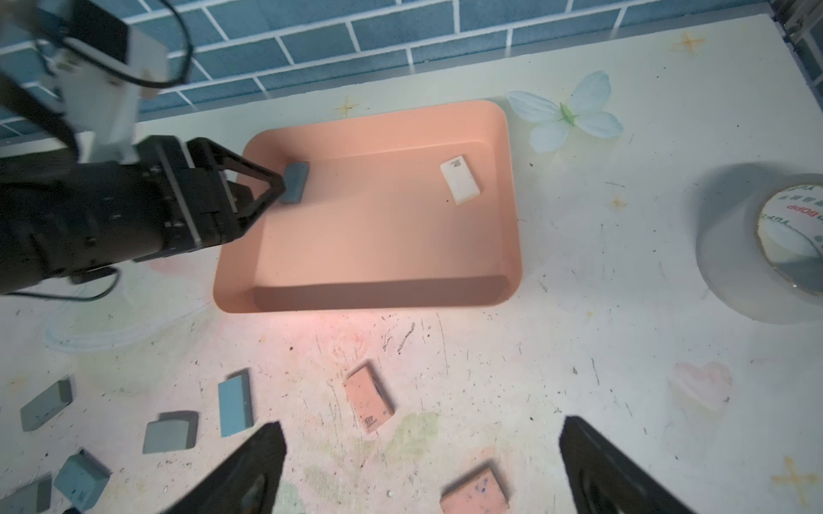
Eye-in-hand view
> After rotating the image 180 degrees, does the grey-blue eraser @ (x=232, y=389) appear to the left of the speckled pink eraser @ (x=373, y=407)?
no
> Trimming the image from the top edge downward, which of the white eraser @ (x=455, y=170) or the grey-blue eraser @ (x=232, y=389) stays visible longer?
the grey-blue eraser
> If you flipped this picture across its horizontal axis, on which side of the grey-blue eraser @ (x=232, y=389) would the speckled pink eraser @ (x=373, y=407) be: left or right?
right
